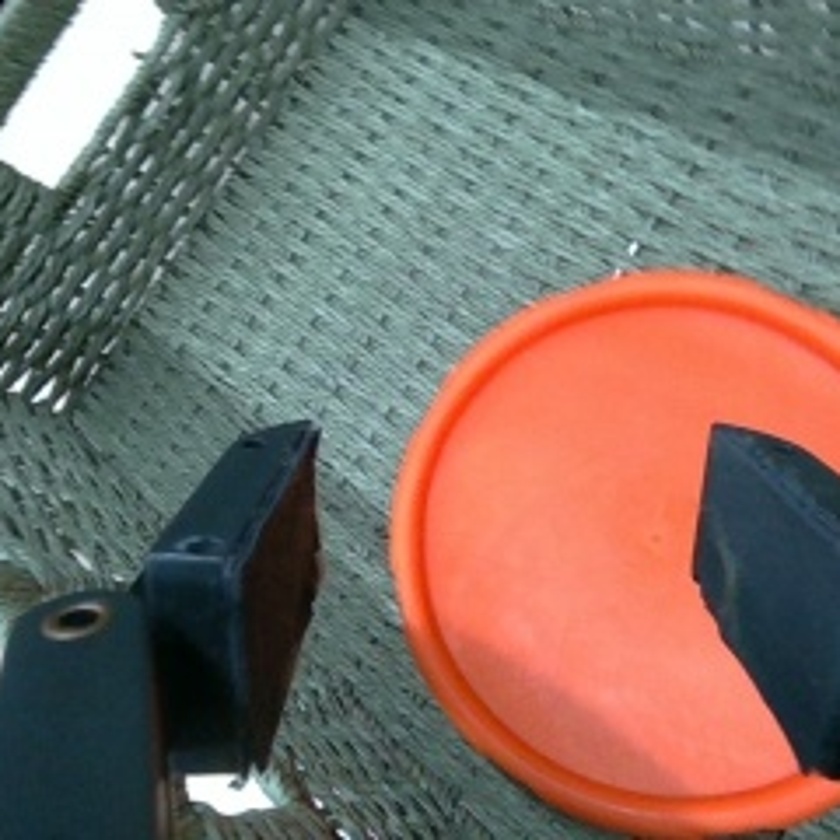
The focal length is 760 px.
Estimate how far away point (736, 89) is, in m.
0.249
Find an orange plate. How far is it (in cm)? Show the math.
Location: (579, 670)
Endpoints: (531, 786), (817, 313)
Size in the image = √((817 - 531)² + (786 - 313)²) = 553 px
True size ≈ 14.5 cm
Depth = focal length · true size / size in the image = 760 · 14.5 / 553 = 19.9 cm
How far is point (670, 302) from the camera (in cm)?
22.1
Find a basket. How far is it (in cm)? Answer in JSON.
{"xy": [369, 166], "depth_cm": 31.2}
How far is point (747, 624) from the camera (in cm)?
8.9
